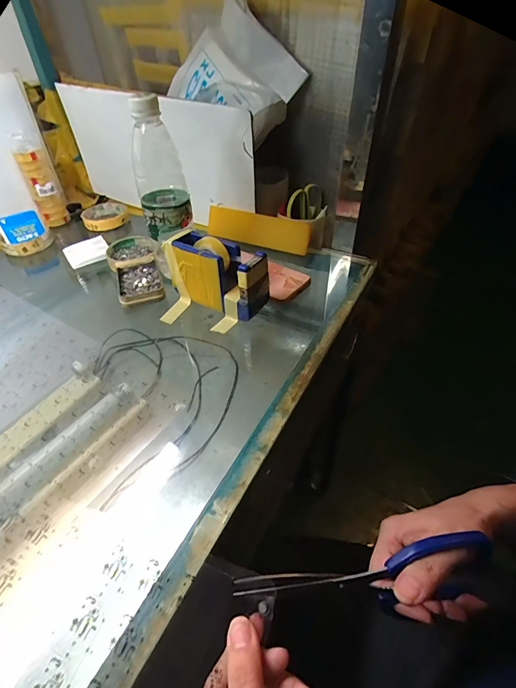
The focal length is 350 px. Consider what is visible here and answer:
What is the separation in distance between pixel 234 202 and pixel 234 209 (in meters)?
0.014

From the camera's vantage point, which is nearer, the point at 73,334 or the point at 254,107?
the point at 73,334

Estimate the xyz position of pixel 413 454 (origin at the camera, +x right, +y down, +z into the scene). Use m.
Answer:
(0.501, 0.356, 1.143)

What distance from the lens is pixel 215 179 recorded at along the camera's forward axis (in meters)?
0.598

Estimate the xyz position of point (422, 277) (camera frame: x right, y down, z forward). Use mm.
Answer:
(600, -242, 1297)

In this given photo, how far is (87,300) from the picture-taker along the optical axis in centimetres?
81.1

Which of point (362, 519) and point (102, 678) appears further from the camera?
point (362, 519)

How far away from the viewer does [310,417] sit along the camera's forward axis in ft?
3.847

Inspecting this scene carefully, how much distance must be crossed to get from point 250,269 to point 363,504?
3.148ft

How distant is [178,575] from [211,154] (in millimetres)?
564

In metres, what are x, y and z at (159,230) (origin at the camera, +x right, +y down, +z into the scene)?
(-0.134, -0.154, 0.483)

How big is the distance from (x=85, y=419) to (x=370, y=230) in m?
0.632

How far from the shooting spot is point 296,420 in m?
1.164

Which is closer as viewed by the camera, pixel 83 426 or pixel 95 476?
pixel 95 476

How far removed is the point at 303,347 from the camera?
0.674 metres

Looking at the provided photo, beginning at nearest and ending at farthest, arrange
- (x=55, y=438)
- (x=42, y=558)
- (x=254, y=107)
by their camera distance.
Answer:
(x=42, y=558) < (x=55, y=438) < (x=254, y=107)

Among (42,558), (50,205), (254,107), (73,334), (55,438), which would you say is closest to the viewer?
(42,558)

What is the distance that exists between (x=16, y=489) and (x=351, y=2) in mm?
646

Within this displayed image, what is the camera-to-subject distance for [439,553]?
245 mm

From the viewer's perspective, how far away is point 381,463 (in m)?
1.147

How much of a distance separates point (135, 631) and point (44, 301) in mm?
683

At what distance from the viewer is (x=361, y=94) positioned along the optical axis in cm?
44.6

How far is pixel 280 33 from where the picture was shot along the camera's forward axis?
547 mm
